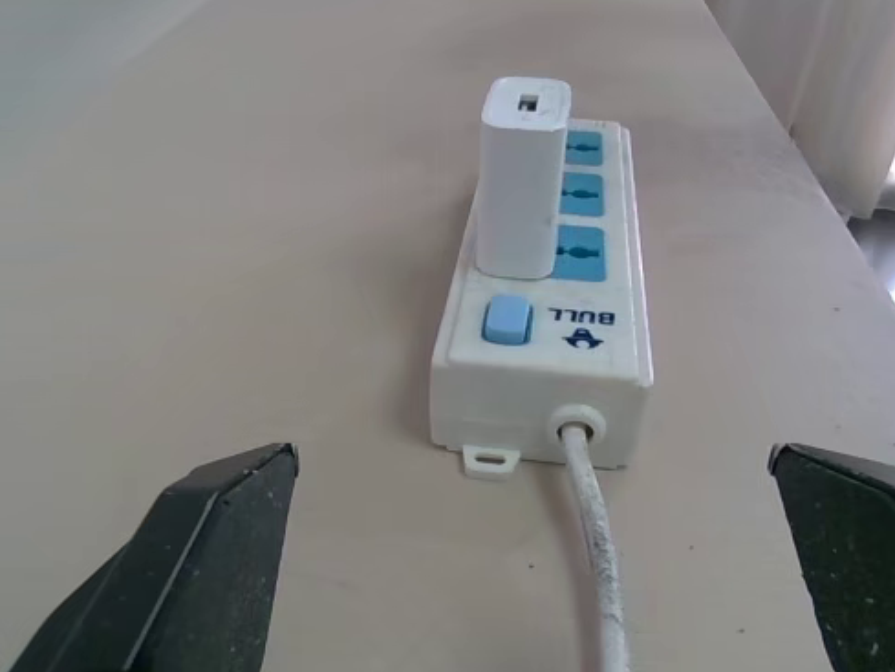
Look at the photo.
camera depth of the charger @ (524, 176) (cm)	18
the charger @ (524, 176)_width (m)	0.02
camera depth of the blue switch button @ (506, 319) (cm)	19
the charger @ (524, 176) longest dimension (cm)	5
